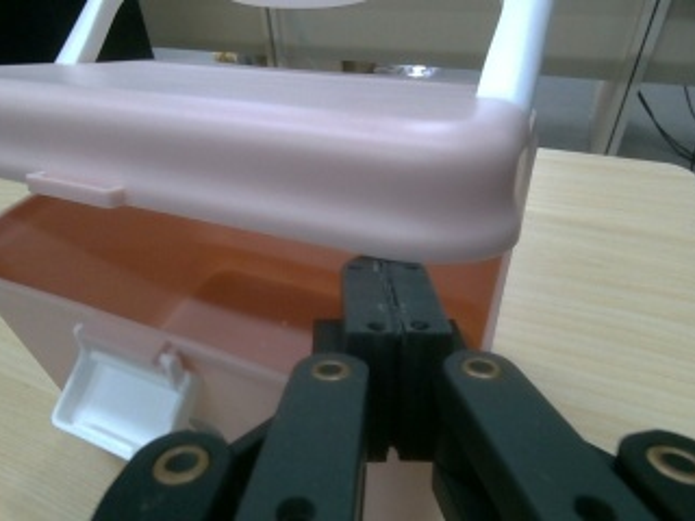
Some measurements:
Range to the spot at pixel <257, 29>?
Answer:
165.5 cm.
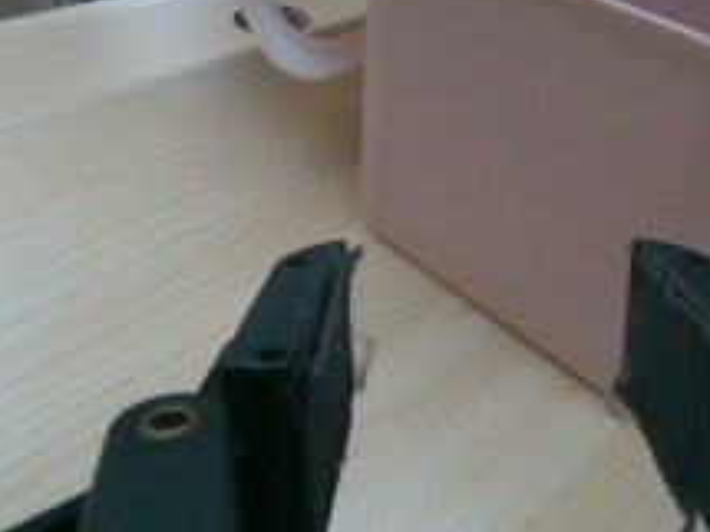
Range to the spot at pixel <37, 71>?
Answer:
39.0 cm.
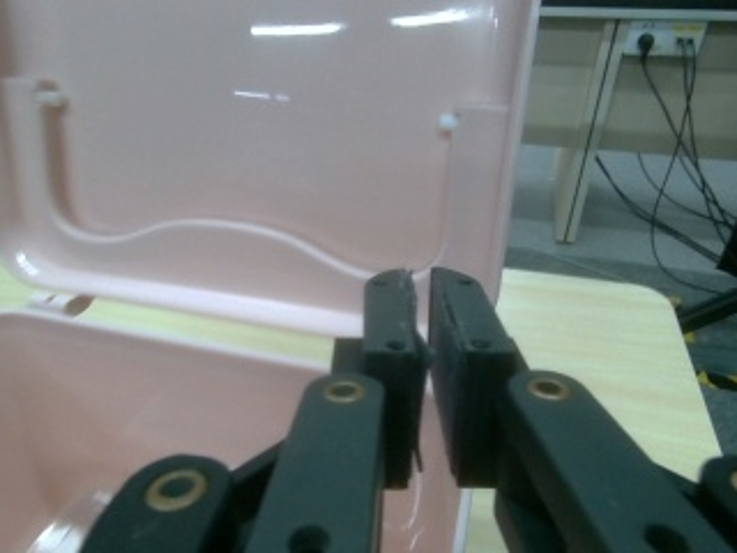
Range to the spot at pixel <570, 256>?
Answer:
150.2 cm.
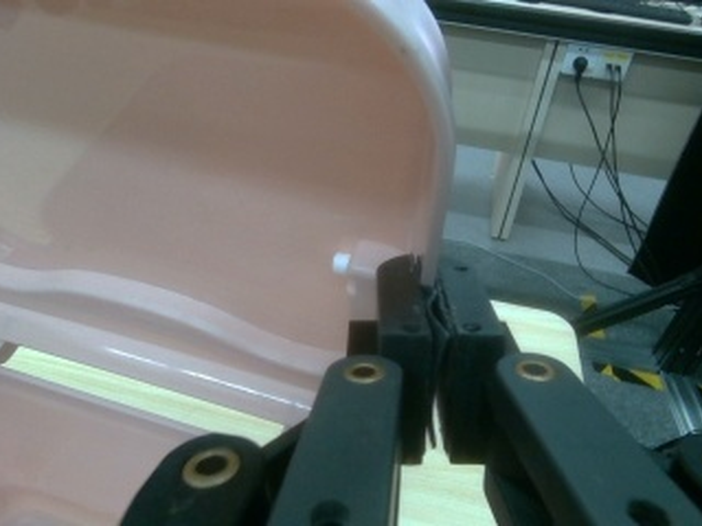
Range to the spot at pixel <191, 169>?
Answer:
16.6 cm.
